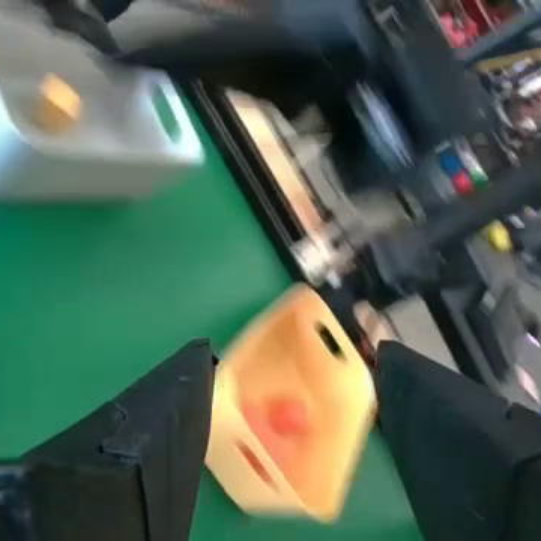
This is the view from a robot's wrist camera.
Homework: given the wrist camera view, must the robot's hand move up or down to point directly at the orange tray seen at [286, 406]? down
What forward advance puts the fingertips level with the orange tray seen at [286, 406]? Roughly is fine. Spell it out. thirty-one centimetres
